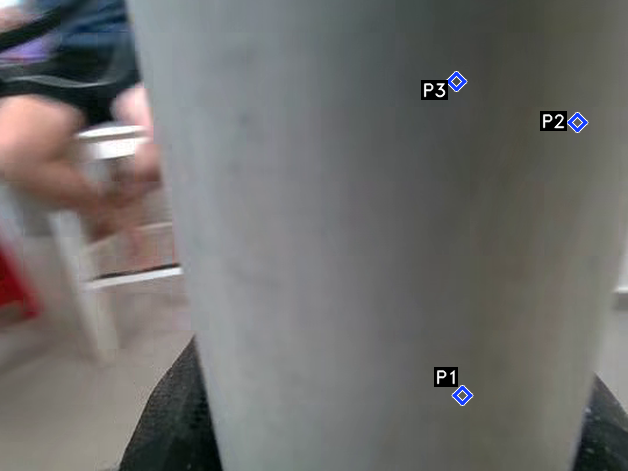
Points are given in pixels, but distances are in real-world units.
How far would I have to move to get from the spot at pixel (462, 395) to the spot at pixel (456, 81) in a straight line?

Close to 3.6 cm.

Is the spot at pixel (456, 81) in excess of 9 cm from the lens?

No

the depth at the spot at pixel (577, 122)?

It's roughly 4.4 cm from the lens.

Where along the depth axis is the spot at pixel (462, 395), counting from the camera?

Around 5.5 cm.

